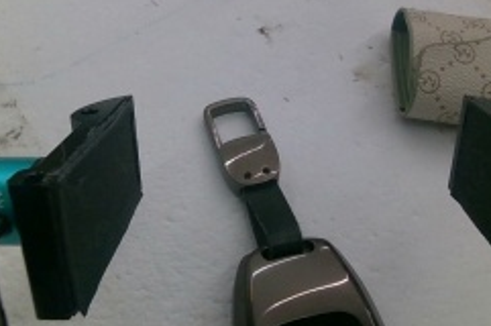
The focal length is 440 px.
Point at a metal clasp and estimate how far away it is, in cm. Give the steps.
Pixel: (249, 155)
Opposite edges: (216, 151), (265, 132)
Span in pixels = √((265 - 216)² + (151 - 132)²) = 53 px
Physical span ≈ 2.0 cm
Depth = focal length · physical span / span in pixels = 440 · 2.0 / 53 = 16.6 cm
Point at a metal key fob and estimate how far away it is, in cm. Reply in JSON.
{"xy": [306, 316], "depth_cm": 11.4}
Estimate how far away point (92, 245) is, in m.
0.079
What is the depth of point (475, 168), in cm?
9.5
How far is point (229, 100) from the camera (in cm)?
18.2
